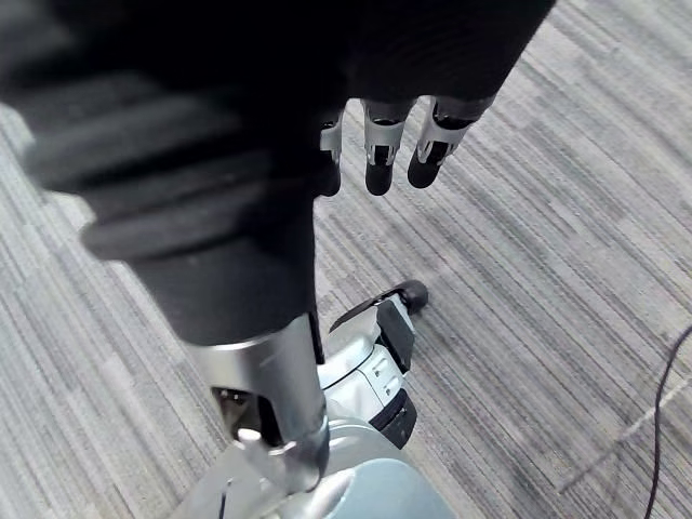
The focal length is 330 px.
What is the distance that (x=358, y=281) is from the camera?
1.932ft

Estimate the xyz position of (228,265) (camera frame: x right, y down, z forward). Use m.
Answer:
(-0.020, -0.001, 0.062)

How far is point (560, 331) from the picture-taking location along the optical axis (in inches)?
20.25

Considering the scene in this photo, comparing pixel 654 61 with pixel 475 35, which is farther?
pixel 654 61

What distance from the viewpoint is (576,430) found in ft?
1.597

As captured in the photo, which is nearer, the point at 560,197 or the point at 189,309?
the point at 189,309

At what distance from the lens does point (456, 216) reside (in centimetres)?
57.0

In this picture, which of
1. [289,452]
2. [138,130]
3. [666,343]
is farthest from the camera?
[666,343]

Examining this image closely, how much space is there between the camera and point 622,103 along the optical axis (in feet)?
1.771

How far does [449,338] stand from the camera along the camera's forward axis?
1.778 feet

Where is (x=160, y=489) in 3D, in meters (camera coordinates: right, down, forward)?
(-0.322, 0.395, 0.593)

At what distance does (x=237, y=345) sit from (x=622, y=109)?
2.417 feet

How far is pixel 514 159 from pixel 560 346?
0.318 metres

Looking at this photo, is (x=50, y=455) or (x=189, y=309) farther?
(x=50, y=455)

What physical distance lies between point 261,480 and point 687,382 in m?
0.644

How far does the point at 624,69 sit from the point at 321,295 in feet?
2.127

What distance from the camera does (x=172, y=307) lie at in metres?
0.067

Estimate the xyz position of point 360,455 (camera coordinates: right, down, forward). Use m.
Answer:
(0.010, 0.081, 0.145)

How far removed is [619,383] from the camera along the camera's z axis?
48.7cm

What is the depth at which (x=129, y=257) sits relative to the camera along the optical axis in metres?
0.055

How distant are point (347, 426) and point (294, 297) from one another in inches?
4.51

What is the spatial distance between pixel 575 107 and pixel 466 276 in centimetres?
34.3

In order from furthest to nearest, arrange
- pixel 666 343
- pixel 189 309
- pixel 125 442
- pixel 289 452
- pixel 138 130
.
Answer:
pixel 125 442 → pixel 666 343 → pixel 289 452 → pixel 189 309 → pixel 138 130
